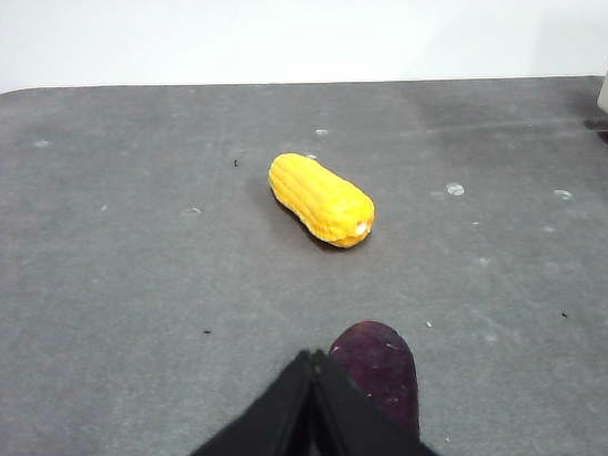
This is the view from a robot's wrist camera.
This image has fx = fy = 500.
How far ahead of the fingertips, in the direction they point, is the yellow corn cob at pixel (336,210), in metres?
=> 0.24
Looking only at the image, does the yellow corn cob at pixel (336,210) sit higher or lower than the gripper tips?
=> Higher
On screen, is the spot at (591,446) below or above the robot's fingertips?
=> Below
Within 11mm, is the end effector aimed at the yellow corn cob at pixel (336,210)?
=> No
